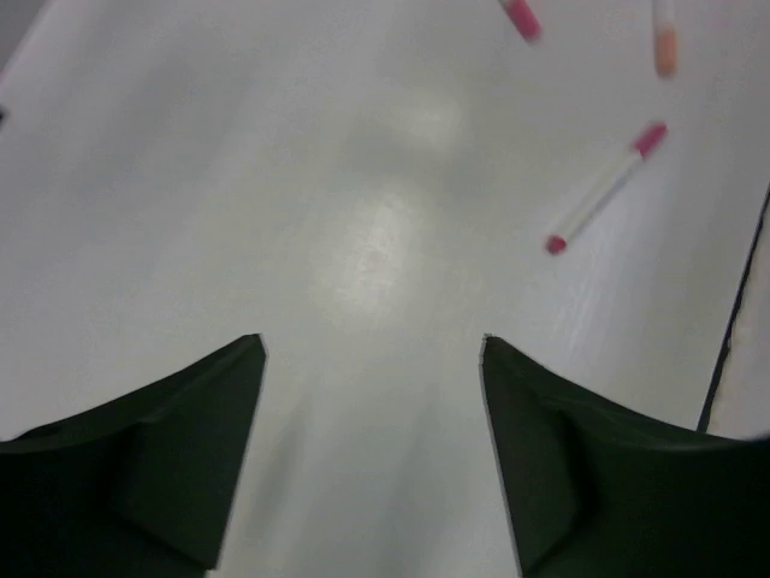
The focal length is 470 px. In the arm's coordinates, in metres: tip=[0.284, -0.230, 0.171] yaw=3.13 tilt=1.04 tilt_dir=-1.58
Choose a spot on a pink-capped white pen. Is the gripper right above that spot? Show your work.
Pink-capped white pen: at (602, 192)
Spot straight below the gripper: (379, 360)
Error right in the image ≈ 0.158 m
Error up in the image ≈ 0.117 m
Image right, in the arm's axes = (cos(yaw), sin(yaw)) = (cos(3.13), sin(3.13)) = (-1.000, 0.012)
Image up, in the arm's axes = (-sin(yaw), cos(yaw)) = (-0.012, -1.000)
Move = error right × image right + error up × image up = 0.158 × (-1.000, 0.012) + 0.117 × (-0.012, -1.000) = (-0.159, -0.115) m
Target = tip + move = (0.284, -0.230) + (-0.159, -0.115) = (0.125, -0.345) m
Distance to move = √((-0.159)² + (-0.115)²) = 0.196 m
Lined up (within 0.02 m)? 0.196 ≥ 0.02, so no
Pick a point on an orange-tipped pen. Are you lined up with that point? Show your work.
Orange-tipped pen: at (664, 35)
Spot straight below the gripper: (379, 360)
Error right in the image ≈ 0.212 m
Error up in the image ≈ 0.237 m
Image right, in the arm's axes = (cos(yaw), sin(yaw)) = (cos(3.13), sin(3.13)) = (-1.000, 0.012)
Image up, in the arm's axes = (-sin(yaw), cos(yaw)) = (-0.012, -1.000)
Move = error right × image right + error up × image up = 0.212 × (-1.000, 0.012) + 0.237 × (-0.012, -1.000) = (-0.215, -0.234) m
Target = tip + move = (0.284, -0.230) + (-0.215, -0.234) = (0.069, -0.464) m
Distance to move = √((-0.215)² + (-0.234)²) = 0.318 m
Lined up (within 0.02 m)? 0.318 ≥ 0.02, so no
